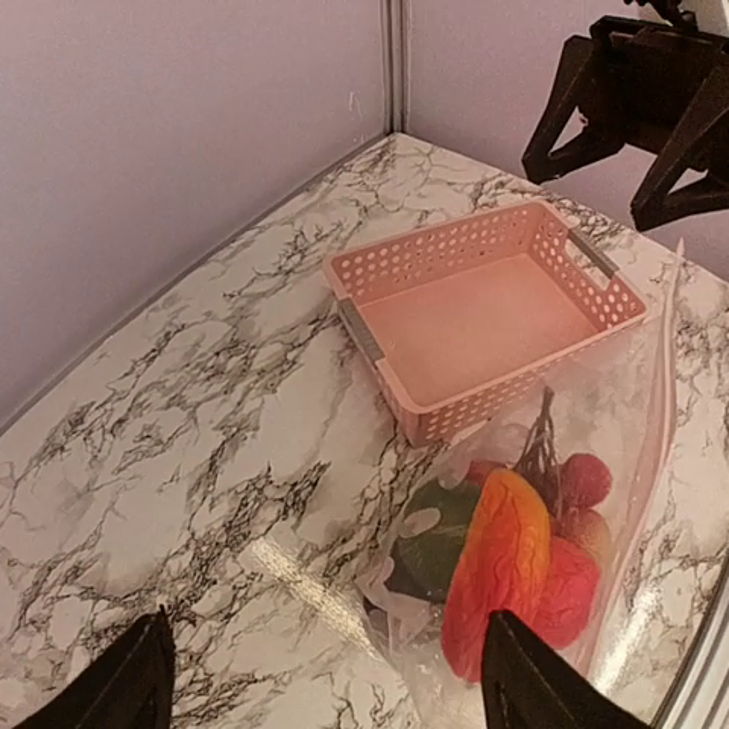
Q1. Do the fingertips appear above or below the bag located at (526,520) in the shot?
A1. The fingertips appear below the bag located at (526,520) in the shot.

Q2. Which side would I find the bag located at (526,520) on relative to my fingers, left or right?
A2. Right, no doubt.

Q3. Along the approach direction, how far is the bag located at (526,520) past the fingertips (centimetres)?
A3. Still 12.1cm.

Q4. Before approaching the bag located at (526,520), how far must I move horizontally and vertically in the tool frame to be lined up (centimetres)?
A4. Shift 10.0cm right and 7.6cm down.

